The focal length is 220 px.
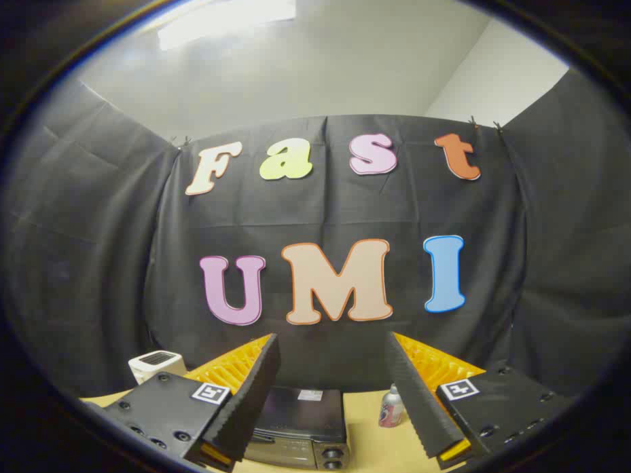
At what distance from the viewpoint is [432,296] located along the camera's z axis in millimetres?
637

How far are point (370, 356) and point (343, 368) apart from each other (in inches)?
4.22

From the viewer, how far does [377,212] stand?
735 millimetres

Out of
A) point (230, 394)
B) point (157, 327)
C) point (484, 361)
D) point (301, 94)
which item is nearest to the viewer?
point (230, 394)

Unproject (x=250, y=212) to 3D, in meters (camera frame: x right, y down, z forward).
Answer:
(-0.253, -0.107, 0.835)

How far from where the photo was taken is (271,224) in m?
0.795

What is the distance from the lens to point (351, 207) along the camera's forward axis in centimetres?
75.8

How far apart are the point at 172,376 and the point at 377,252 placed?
26.90 inches

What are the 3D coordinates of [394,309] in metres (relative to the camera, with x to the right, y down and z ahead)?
(0.251, 0.270, 0.647)

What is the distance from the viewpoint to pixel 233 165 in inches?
36.56

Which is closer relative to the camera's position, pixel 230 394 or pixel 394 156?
pixel 230 394

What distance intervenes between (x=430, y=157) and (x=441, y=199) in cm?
22.0

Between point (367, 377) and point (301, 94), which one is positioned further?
point (301, 94)

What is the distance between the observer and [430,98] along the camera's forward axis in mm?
1521

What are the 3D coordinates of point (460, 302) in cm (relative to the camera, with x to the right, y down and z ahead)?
(49.1, 25.5, 61.2)

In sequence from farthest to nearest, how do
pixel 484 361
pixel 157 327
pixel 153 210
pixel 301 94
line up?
pixel 301 94 > pixel 153 210 > pixel 157 327 > pixel 484 361

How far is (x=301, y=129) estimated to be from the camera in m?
0.928

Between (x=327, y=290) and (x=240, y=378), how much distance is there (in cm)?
62.5

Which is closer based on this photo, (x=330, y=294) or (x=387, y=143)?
(x=330, y=294)

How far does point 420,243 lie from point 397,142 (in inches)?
19.57

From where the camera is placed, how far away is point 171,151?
1.020 meters

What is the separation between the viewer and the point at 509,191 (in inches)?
25.91

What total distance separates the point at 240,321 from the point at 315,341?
28.5 centimetres
